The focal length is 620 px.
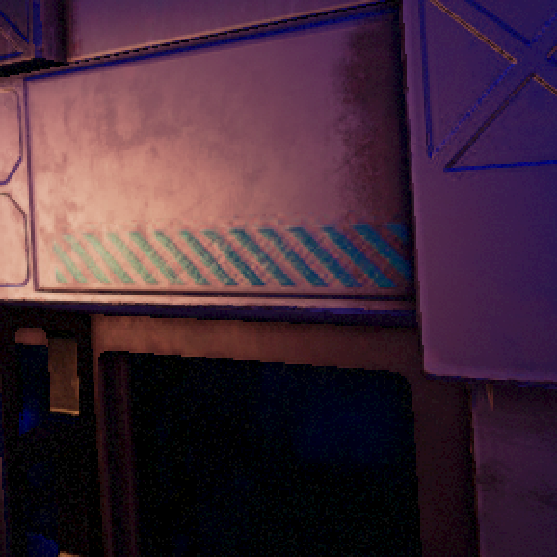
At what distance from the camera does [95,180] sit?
163 centimetres

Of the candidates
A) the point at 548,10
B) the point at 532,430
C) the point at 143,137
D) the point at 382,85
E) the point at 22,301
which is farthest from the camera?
the point at 22,301

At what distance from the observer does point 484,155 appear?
1.09 meters

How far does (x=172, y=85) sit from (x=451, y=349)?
0.90 meters

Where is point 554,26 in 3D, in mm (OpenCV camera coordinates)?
(465, -432, 1008)

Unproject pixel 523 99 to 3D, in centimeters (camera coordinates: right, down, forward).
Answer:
(42, -32, 105)

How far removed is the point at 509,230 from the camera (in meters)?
1.09

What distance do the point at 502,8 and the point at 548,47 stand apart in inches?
4.1

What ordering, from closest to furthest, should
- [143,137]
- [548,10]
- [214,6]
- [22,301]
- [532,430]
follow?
[548,10], [214,6], [143,137], [532,430], [22,301]

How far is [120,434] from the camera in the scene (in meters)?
2.54

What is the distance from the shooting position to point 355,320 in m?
1.68

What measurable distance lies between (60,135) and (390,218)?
0.95 m

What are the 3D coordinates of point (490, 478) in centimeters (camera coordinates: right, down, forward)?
(55, 51, 174)

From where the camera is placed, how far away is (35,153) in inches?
67.0

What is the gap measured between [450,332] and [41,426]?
1.74 metres

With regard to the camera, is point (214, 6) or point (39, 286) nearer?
point (214, 6)

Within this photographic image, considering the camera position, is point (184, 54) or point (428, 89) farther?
point (184, 54)

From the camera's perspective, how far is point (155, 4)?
145 centimetres

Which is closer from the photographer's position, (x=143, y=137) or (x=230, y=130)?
(x=230, y=130)

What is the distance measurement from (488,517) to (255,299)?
2.89 feet

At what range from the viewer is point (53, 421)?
2.41 m

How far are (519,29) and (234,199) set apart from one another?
2.36 feet

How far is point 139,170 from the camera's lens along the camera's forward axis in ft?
5.13
